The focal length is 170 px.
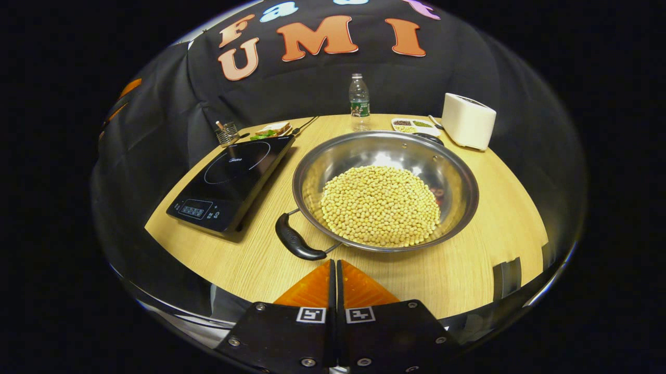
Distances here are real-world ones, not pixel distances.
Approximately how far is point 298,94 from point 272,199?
679 millimetres

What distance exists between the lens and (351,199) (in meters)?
0.272

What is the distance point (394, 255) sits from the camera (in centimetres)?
20.6

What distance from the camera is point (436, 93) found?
0.560 metres

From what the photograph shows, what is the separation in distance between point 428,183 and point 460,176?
0.068m

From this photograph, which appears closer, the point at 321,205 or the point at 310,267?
the point at 310,267

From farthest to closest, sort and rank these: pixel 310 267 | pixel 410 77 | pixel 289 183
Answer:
pixel 410 77 > pixel 289 183 > pixel 310 267

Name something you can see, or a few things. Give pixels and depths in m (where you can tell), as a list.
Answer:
- stainless steel pot [385,189]: 0.280 m
- black induction cooktop [231,179]: 0.324 m
- wooden table [468,270]

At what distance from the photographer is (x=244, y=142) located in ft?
1.575

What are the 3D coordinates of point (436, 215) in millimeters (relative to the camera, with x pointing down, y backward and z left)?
(43, -223, -161)

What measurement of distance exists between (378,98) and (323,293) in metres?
0.844

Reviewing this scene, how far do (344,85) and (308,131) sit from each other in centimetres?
34.6

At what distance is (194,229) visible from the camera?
28.8cm

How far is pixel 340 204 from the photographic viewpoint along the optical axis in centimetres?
26.7

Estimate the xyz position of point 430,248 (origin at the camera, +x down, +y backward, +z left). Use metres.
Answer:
(0.095, -0.201, -0.141)

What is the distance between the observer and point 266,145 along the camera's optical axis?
42.7 cm

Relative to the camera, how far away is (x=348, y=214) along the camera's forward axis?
25.1 centimetres

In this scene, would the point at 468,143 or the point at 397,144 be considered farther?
the point at 468,143
